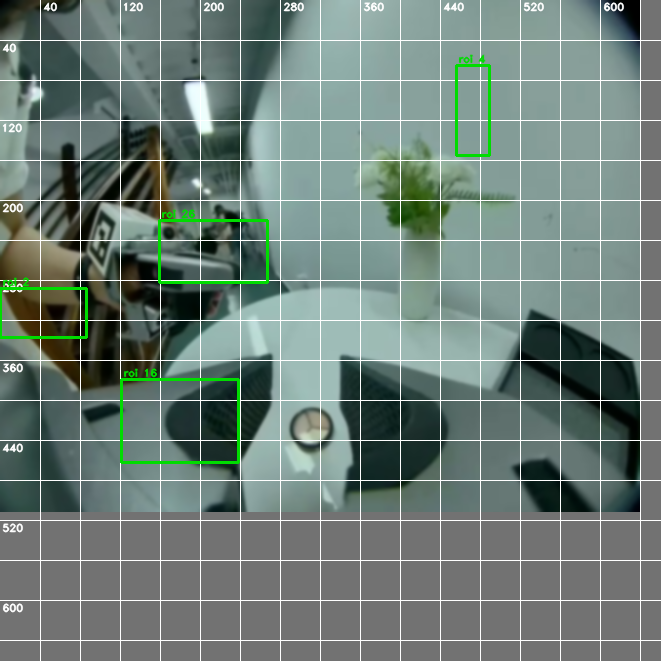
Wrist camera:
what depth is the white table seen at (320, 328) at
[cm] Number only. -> 34
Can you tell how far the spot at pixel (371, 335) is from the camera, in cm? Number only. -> 30
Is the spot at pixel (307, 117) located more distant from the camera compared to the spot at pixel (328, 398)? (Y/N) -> Y
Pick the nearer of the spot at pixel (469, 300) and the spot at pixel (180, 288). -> spot at pixel (180, 288)
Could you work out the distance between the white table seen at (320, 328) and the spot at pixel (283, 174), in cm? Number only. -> 127
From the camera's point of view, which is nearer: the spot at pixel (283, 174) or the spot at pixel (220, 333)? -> spot at pixel (220, 333)
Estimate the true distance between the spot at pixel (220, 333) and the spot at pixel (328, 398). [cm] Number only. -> 27
